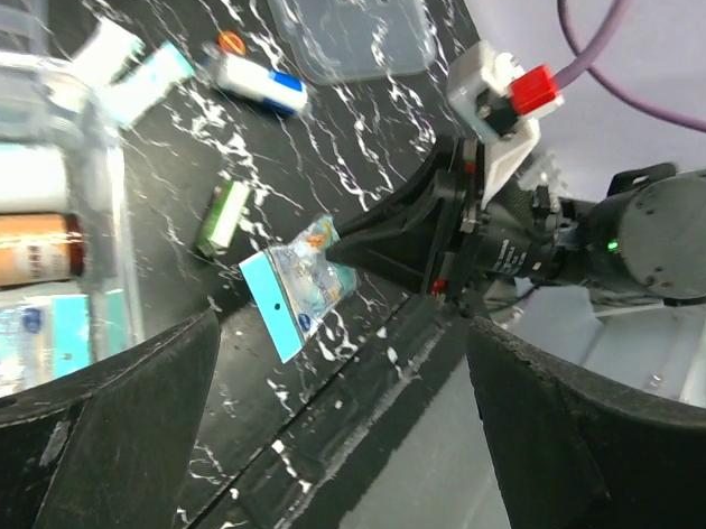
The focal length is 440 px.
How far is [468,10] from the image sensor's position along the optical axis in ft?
2.247

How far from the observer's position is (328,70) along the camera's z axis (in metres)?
0.491

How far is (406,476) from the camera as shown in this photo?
496 millimetres

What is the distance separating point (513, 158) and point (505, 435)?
164 millimetres

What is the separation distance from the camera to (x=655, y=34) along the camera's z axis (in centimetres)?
59.7

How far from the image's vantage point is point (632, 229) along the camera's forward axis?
0.203 metres

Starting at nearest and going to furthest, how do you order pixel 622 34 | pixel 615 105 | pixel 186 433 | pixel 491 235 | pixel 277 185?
1. pixel 186 433
2. pixel 491 235
3. pixel 277 185
4. pixel 622 34
5. pixel 615 105

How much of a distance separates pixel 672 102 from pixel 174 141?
672 mm

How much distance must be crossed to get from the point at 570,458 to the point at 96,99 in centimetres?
26.1

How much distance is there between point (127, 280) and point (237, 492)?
0.241 meters

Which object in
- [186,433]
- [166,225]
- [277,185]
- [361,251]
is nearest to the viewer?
[186,433]

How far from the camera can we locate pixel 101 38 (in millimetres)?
340

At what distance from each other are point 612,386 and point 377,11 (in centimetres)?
57.6

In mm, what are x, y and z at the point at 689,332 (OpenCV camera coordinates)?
(559, 113, 731)

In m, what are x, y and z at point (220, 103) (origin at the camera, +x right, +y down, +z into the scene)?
(-0.123, -0.149, 0.403)

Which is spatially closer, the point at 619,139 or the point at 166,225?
the point at 166,225

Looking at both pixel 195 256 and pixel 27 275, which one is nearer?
pixel 27 275

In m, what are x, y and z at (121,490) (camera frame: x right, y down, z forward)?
(-0.046, 0.045, 0.085)

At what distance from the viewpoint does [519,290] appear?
0.677 meters

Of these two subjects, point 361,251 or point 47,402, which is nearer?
point 47,402

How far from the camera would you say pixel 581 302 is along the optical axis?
80.7 cm

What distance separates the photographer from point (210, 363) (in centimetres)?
13.9

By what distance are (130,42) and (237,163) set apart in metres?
0.127
